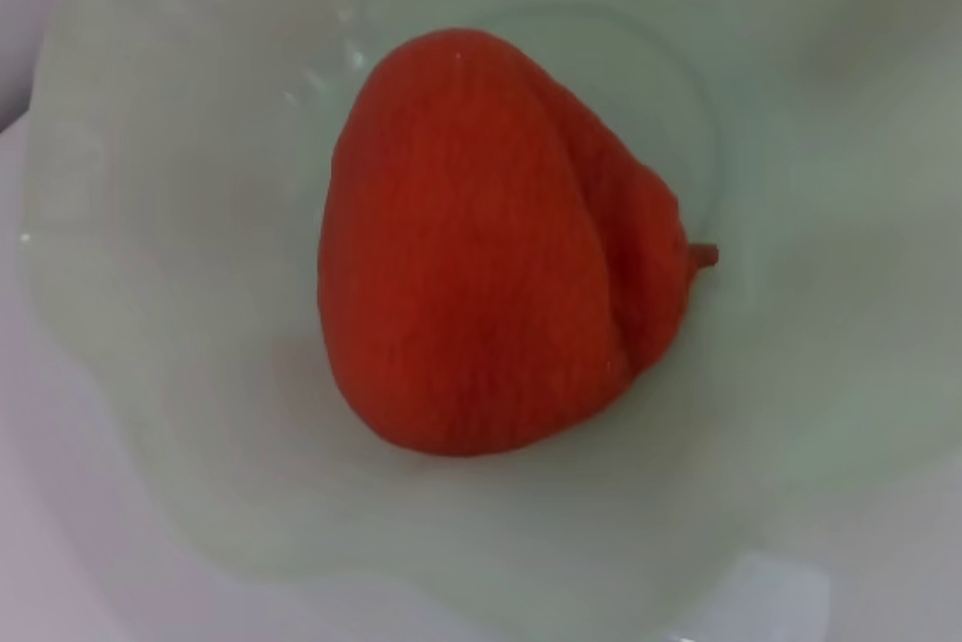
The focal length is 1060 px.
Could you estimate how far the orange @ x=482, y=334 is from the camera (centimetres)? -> That's 19.6 centimetres.
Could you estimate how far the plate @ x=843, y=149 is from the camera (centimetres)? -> That's 23.6 centimetres.
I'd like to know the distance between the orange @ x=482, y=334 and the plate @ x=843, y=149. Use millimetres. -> That's roughly 96 millimetres.
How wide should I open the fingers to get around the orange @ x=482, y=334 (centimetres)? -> I'd put it at 7.6 centimetres.
